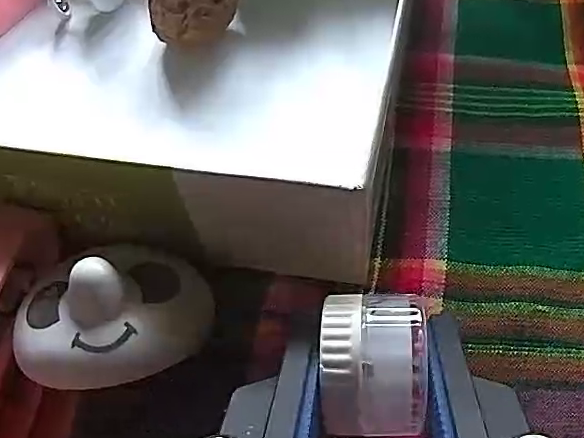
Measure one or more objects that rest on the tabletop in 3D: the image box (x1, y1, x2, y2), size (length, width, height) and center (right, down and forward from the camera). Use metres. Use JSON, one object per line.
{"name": "white smiling face clip", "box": [13, 245, 214, 390], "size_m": [0.041, 0.031, 0.026], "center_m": [-0.037, 0.022, 0.124]}

